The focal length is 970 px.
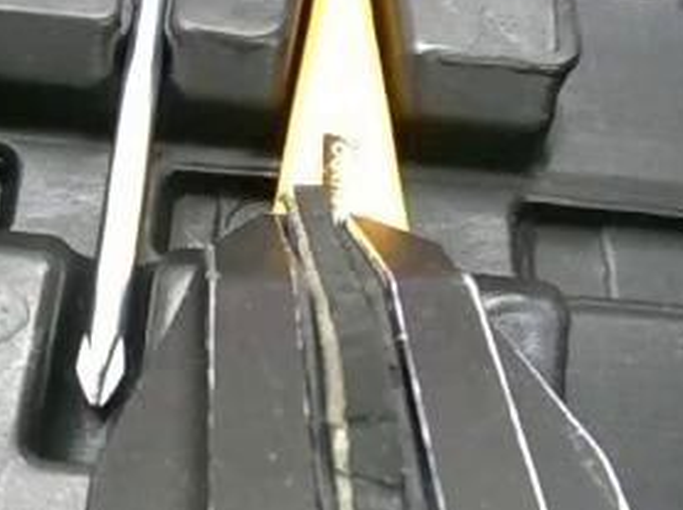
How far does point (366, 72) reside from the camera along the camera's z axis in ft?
0.392

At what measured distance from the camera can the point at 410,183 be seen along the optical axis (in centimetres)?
12.4

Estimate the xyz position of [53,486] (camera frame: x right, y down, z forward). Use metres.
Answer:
(-0.027, 0.022, 0.089)

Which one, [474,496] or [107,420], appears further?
[107,420]

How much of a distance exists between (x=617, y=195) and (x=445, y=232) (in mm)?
25

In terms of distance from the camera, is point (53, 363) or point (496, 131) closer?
point (53, 363)

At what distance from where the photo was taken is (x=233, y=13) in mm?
118

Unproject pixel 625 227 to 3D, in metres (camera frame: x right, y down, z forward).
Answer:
(0.037, -0.003, 0.130)

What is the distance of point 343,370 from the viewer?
6.7cm

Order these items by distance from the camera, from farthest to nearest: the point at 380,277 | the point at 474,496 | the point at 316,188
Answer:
the point at 316,188
the point at 380,277
the point at 474,496

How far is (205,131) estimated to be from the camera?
0.401 feet

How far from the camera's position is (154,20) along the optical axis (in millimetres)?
119

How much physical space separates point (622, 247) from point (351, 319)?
6.7 cm

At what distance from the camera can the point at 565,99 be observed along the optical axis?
0.136m

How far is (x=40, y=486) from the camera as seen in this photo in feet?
0.291

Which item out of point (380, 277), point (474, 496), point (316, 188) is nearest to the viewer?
point (474, 496)

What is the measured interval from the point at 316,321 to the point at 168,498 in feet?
0.064

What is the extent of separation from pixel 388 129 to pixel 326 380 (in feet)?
0.179

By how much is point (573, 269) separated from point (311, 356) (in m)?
0.065

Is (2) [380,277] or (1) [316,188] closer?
(2) [380,277]

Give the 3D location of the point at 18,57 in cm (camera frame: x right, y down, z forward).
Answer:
(-3.9, -2.4, 11.5)

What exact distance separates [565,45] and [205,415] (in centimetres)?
7.5

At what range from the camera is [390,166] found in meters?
0.110
